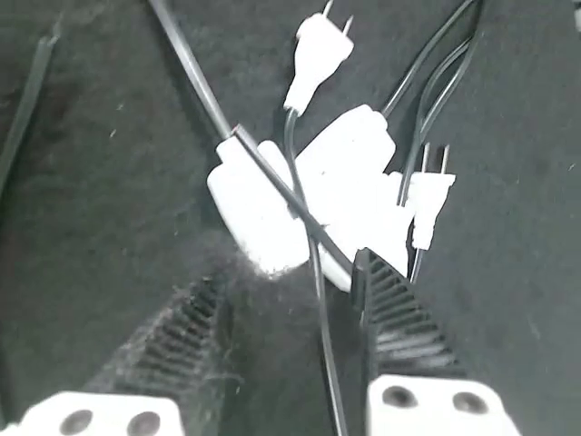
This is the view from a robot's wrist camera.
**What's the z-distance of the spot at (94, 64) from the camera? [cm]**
15.0 centimetres

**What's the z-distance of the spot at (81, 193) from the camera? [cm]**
15.0 centimetres

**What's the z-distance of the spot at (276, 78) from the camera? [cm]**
18.0 centimetres

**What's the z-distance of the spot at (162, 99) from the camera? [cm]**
16.0 centimetres

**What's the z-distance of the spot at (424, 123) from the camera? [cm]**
20.9 centimetres

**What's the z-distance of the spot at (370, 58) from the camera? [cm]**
20.0 centimetres

